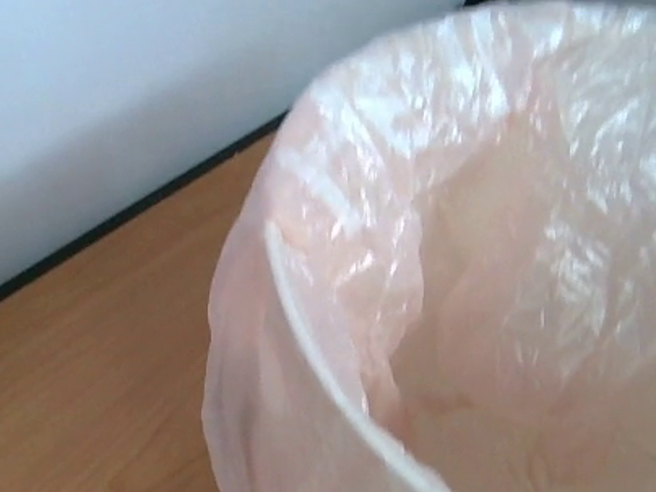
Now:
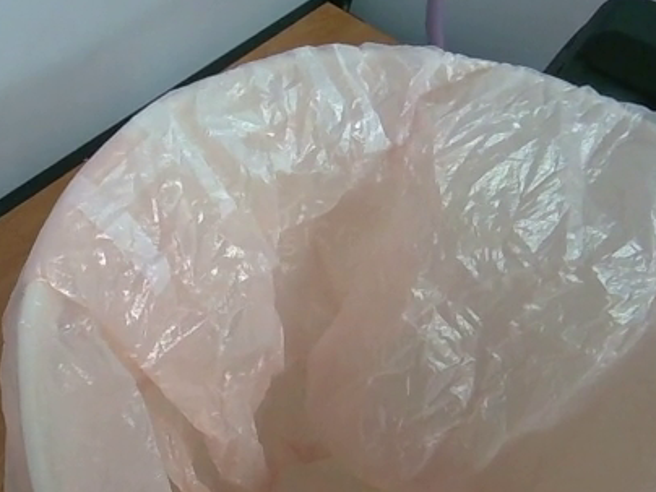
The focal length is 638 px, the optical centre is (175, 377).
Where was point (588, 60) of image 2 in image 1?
out of view
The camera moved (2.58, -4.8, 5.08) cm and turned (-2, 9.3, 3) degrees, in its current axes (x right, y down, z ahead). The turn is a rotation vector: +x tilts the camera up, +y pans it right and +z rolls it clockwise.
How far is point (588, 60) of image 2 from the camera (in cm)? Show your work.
Same point in image 1: out of view, so can't triangulate
Depth by eye: about 27.7 cm
